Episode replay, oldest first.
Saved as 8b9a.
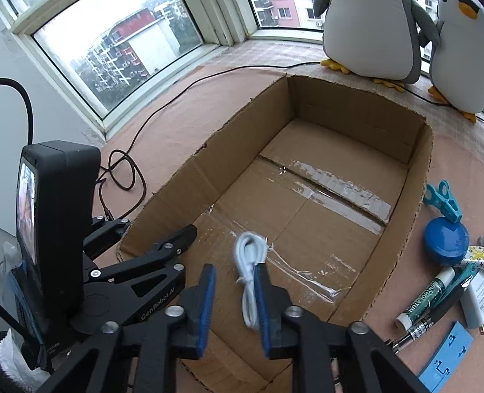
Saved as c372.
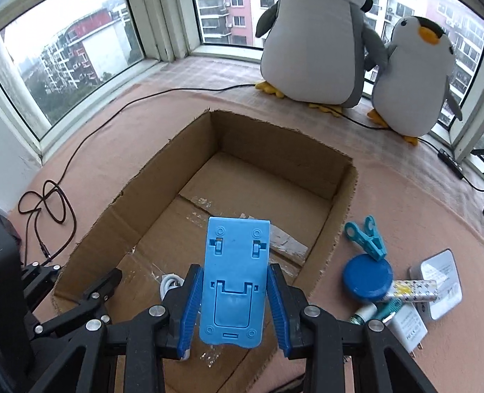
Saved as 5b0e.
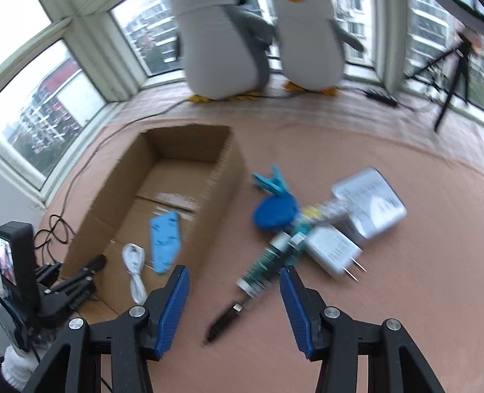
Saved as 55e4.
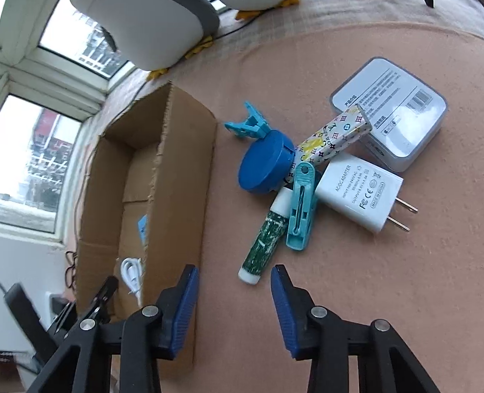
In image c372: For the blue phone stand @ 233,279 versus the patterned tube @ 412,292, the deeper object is the patterned tube.
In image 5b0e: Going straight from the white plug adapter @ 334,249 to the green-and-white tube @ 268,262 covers 6 cm.
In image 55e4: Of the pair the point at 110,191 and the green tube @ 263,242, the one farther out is the point at 110,191.
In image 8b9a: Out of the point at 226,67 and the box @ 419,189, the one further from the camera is the point at 226,67.
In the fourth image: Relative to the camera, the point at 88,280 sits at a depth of 22 cm.
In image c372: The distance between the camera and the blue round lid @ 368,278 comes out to 16 cm.
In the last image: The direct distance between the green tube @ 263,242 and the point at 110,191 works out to 23 cm.
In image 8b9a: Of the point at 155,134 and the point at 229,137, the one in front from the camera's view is the point at 229,137.
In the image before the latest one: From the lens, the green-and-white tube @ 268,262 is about 20 cm away.
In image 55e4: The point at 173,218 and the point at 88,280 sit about 19 cm from each other.
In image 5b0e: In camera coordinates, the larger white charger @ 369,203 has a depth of 20 cm.
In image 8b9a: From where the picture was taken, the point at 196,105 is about 35 cm away.
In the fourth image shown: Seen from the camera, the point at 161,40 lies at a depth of 26 cm.
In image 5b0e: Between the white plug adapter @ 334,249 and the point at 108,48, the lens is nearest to the white plug adapter @ 334,249.
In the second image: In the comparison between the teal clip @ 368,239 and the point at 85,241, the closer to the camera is the point at 85,241.
